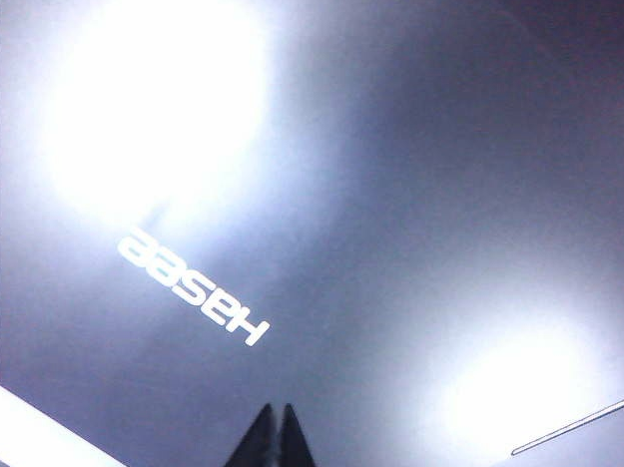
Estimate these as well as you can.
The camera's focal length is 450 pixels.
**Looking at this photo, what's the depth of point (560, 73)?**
11.1cm

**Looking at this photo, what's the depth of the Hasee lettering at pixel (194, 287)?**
13.5cm

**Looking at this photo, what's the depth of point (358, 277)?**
13.0cm

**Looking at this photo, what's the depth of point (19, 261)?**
13.6cm

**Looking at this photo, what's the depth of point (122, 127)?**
12.2cm

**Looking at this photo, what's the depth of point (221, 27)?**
11.3cm

